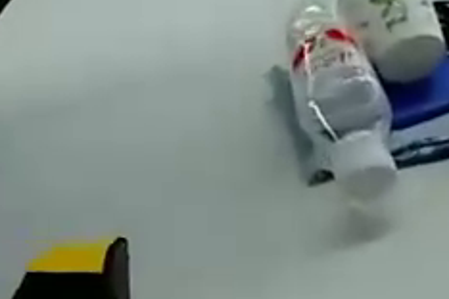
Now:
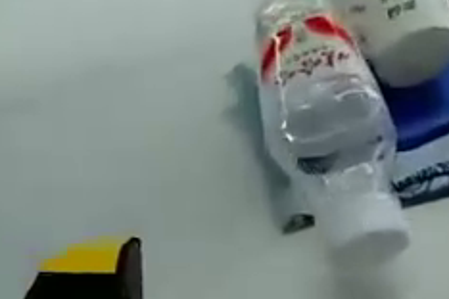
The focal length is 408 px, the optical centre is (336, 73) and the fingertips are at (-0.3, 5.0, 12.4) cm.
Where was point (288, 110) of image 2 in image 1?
[314, 95]
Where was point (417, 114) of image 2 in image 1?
[410, 101]
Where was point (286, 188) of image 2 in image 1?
[311, 151]
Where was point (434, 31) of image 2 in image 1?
[420, 38]
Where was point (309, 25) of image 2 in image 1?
[328, 35]
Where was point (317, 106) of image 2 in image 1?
[333, 95]
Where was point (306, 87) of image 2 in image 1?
[325, 80]
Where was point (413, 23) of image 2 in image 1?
[404, 33]
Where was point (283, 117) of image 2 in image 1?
[310, 100]
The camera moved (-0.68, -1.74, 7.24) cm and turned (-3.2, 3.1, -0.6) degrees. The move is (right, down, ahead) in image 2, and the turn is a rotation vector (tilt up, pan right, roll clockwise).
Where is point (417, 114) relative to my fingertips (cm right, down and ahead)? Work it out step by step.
Match in image 1: (410, 101)
Lens distortion: small
Corrected for the turn = (410, 101) rotated by (3.2, -3.1, 0.6) degrees = (387, 79)
Parallax in y = 79 − 114 = -35 px
Pixels from centre = 79 − 73 = 6 px
Depth = (focal length × move down − pixels from centre × move ahead) ÷ parallax = (408 × (-1.74) − 6 × 7.24) ÷ (-35) = (-709.92 − 43.44) ÷ (-35) = -753.36 ÷ (-35) = 21.5 cm
Right of the camera = (x − centre x) × depth ÷ focal length = (417 − 336) × 21.5 ÷ 408 = 4.3 cm
Down from the camera = (y − centre y) × depth ÷ focal length = (114 − 73) × 21.5 ÷ 408 = 2.2 cm
Offset = (right, down, depth) − fingertips = (4.3, 2.2, 21.5) − (-0.3, 5.0, 12.4) = (4.6, -2.8, 9.1) cm
Between the fingers? no
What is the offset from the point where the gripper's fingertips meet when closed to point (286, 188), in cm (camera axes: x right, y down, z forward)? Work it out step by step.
Match in image 1: (311, 151)
Lens distortion: small
Corrected for the turn = (311, 151) rotated by (3.2, -3.1, 0.6) degrees = (288, 128)
Parallax in y = 128 − 188 = -60 px
Pixels from centre = 128 − 73 = 55 px
Depth = (focal length × move down − pixels from centre × move ahead) ÷ parallax = (408 × (-1.74) − 55 × 7.24) ÷ (-60) = (-709.92 − 398.2) ÷ (-60) = -1108.12 ÷ (-60) = 18.5 cm
Right of the camera ≈ -2.3 cm
Down from the camera ≈ 5.4 cm
Offset = (right, down, depth) − fingertips = (-2.3, 5.4, 18.5) − (-0.3, 5.0, 12.4) = (-2.0, 0.4, 6.1) cm
Between the fingers? no
